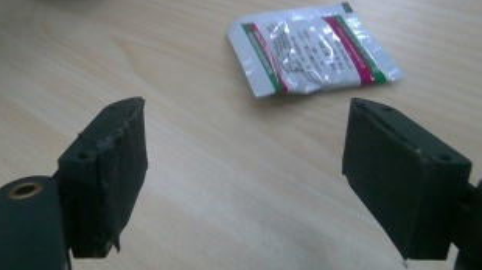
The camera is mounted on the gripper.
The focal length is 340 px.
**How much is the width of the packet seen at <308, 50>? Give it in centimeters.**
approximately 8.1 cm

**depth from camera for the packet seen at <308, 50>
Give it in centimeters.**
approximately 18.6 cm

